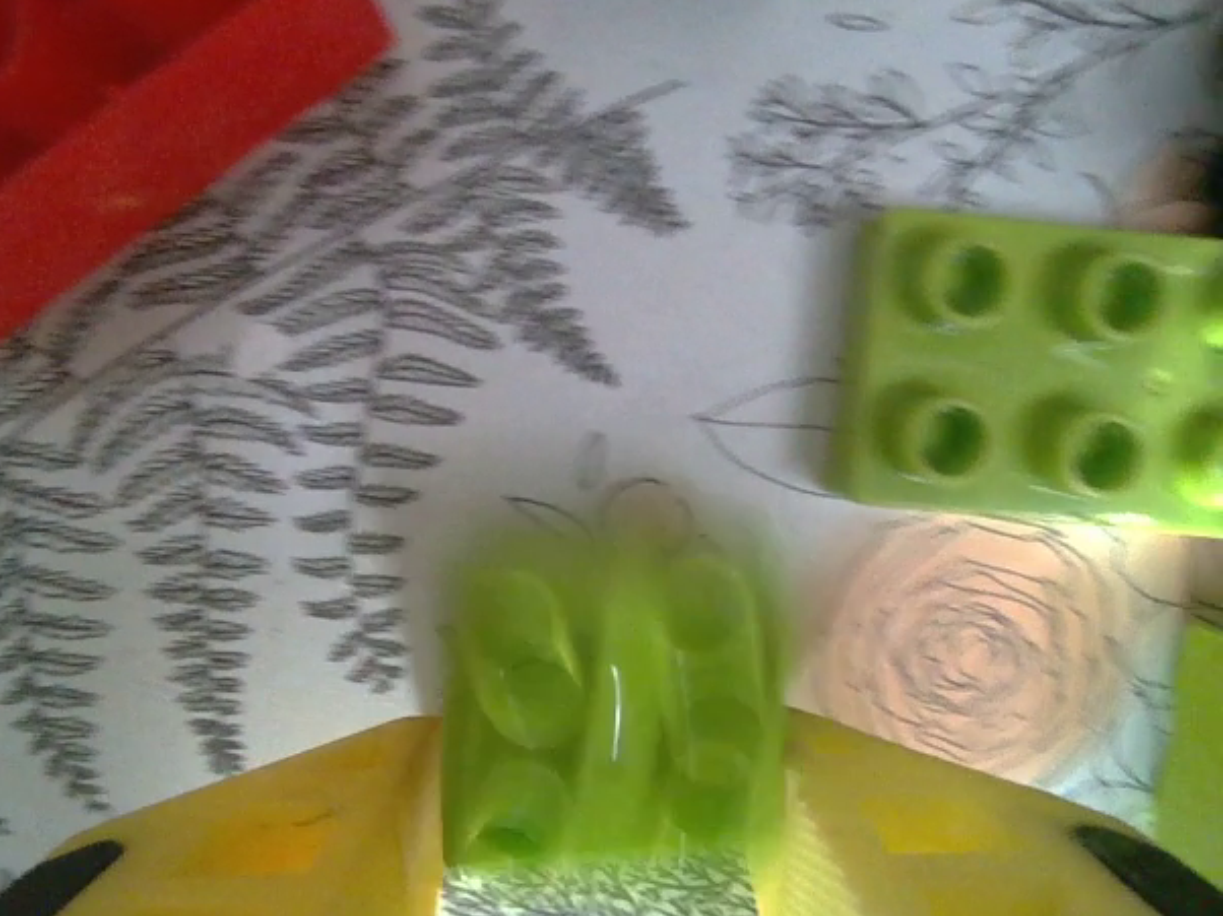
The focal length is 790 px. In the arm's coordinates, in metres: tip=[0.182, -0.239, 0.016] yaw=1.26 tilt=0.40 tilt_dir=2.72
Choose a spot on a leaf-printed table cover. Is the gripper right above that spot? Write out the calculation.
Leaf-printed table cover: at (525, 283)
Spot straight below the gripper: (595, 751)
Gap right in the image ≈ -0.007 m
Gap up in the image ≈ 0.055 m
Image right, in the arm's axes = (cos(yaw), sin(yaw)) = (cos(1.26), sin(1.26)) = (0.306, 0.952)
Image up, in the arm's axes = (-sin(yaw), cos(yaw)) = (-0.952, 0.306)
Move = gap right * image right + gap up * image up = -0.007 * (0.306, 0.952) + 0.055 * (-0.952, 0.306) = (-0.055, 0.010) m
Goal = tip + move = (0.182, -0.239) + (-0.055, 0.010) = (0.127, -0.229) m
Distance to move = sqrt((-0.055)^2 + 0.010^2) = 0.056 m
Lined up (within 0.02 m)? 0.056 >= 0.02, so no
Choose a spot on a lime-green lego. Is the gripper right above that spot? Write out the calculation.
Lime-green lego: at (1035, 364)
Spot straight below the gripper: (595, 751)
Gap right in the image ≈ 0.047 m
Gap up in the image ≈ 0.044 m
Image right, in the arm's axes = (cos(yaw), sin(yaw)) = (cos(1.26), sin(1.26)) = (0.306, 0.952)
Image up, in the arm's axes = (-sin(yaw), cos(yaw)) = (-0.952, 0.306)
Move = gap right * image right + gap up * image up = 0.047 * (0.306, 0.952) + 0.044 * (-0.952, 0.306) = (-0.028, 0.058) m
Goal = tip + move = (0.182, -0.239) + (-0.028, 0.058) = (0.154, -0.181) m
Distance to move = sqrt((-0.028)^2 + 0.058^2) = 0.064 m
Lined up (within 0.02 m)? 0.064 >= 0.02, so no
